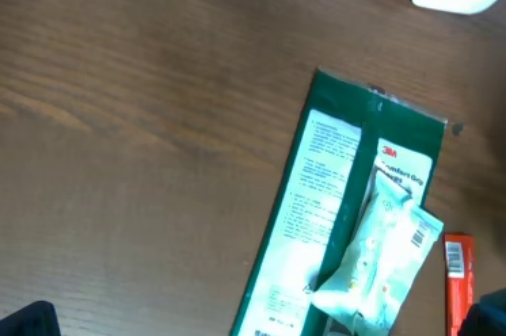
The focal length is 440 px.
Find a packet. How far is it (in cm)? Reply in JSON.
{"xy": [362, 294], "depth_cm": 35.2}
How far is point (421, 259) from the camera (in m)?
0.388
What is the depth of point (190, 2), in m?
0.399
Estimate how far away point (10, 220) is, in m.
0.341
